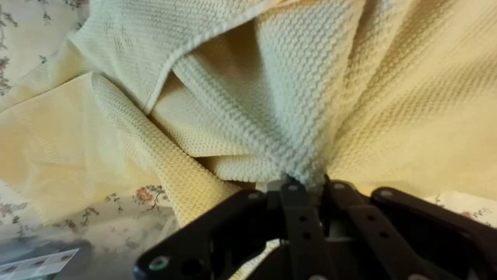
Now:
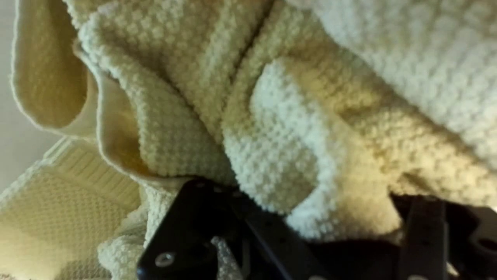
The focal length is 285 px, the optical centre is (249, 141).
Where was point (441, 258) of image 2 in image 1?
on the gripper
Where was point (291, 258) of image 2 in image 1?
on the gripper
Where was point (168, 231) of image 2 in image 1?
on the gripper
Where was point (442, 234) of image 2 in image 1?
on the gripper
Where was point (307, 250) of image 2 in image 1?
on the gripper
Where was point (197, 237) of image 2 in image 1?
on the gripper
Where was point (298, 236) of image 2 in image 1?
on the gripper
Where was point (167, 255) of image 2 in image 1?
on the gripper
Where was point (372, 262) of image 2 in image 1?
on the gripper
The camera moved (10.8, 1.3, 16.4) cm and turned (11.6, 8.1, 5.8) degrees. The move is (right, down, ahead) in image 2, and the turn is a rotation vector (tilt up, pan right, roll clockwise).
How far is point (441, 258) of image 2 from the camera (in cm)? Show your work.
In image 1: it moves with the camera, so can't triangulate
Depth by eye ≈ 7.6 cm
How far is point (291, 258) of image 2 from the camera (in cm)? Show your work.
In image 1: it moves with the camera, so can't triangulate
Depth by eye ≈ 7.8 cm
